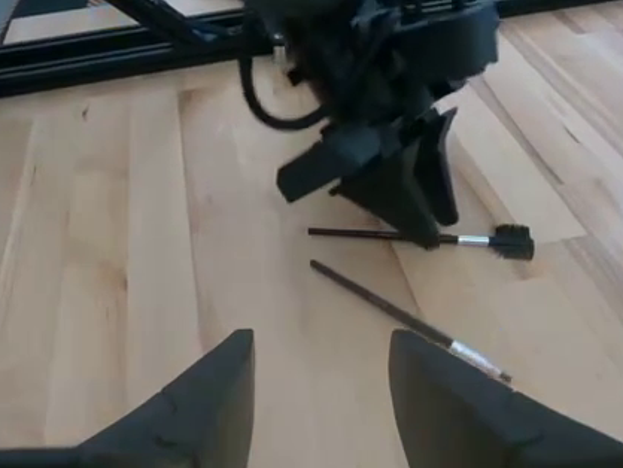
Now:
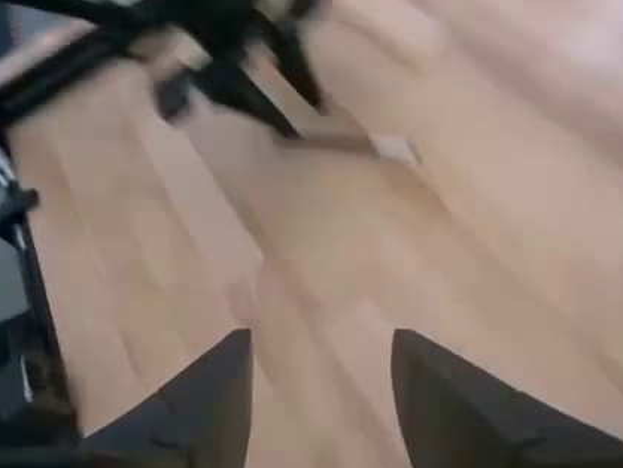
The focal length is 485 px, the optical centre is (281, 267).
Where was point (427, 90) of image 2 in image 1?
[534, 317]
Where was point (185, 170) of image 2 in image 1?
[164, 270]
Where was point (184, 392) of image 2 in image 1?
on the gripper
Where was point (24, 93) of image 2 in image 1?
[27, 68]
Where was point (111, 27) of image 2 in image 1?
[164, 39]
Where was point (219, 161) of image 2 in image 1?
[214, 281]
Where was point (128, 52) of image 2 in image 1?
[171, 76]
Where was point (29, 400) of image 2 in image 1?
out of view
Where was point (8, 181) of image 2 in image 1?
out of view
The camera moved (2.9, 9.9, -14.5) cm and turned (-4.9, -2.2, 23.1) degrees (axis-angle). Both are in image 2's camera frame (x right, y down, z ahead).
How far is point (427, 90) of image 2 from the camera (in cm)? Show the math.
In image 1: (534, 317)
Lens distortion: small
With the camera's turn undone = (534, 317) rotated by (4.9, 2.2, -23.1) degrees = (550, 168)
Disparity in x = 550 − 427 = 123 px
Pixels from centre = 550 − 281 = 269 px
Depth = (focal length × move right − pixels from centre × move ahead) ÷ disparity = (485 × 2.9 − 269 × (-14.5)) ÷ 123 = (1406.5 − (-3900.5)) ÷ 123 = 5307 ÷ 123 = 43.1 cm
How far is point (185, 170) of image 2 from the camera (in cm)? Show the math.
In image 1: (164, 270)
Lens distortion: small
With the camera's turn undone = (164, 270) rotated by (4.9, 2.2, -23.1) degrees = (185, 271)
Disparity in y = 271 − 170 = 101 px
Pixels from centre = 271 − 267 = 4 px
Depth = (focal length × move down − pixels from centre × move ahead) ÷ disparity = (485 × 9.9 − 4 × (-14.5)) ÷ 101 = (4801.5 − (-58)) ÷ 101 = 4859.5 ÷ 101 = 48.1 cm
